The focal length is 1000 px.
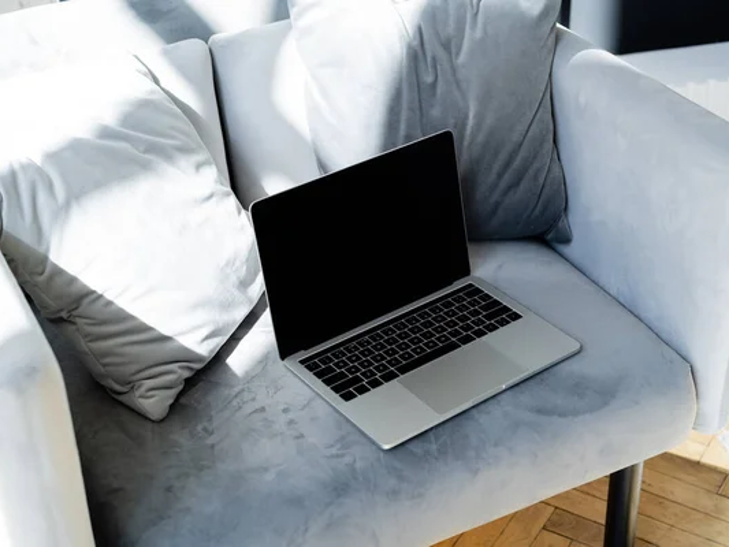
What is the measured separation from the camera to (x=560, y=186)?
4.88 feet

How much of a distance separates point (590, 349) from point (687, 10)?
1032mm

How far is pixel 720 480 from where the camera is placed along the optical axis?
162 centimetres

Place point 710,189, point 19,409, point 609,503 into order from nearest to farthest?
point 19,409
point 710,189
point 609,503

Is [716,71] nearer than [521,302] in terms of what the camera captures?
No

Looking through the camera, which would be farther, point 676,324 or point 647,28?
point 647,28

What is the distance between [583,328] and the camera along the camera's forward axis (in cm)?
134

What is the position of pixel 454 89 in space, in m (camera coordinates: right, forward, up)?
(0.13, 1.43, 0.26)

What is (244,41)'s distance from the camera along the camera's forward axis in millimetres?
1489

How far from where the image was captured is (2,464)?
96 cm

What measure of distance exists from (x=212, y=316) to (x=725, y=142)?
2.20ft

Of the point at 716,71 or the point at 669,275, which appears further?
the point at 716,71

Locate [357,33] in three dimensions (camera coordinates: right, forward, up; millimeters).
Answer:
(-10, 1405, 336)

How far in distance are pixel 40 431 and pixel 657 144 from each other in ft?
2.69

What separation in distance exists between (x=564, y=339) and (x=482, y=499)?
247 millimetres

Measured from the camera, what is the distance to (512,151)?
146cm

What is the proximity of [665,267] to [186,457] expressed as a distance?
0.66 m

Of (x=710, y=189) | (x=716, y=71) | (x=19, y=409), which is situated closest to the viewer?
(x=19, y=409)

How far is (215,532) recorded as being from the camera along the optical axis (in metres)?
1.09

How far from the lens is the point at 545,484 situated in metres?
1.23

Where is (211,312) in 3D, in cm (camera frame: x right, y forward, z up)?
(-20, 129, -5)

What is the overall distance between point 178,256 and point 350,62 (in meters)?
0.38

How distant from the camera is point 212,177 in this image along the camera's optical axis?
135cm
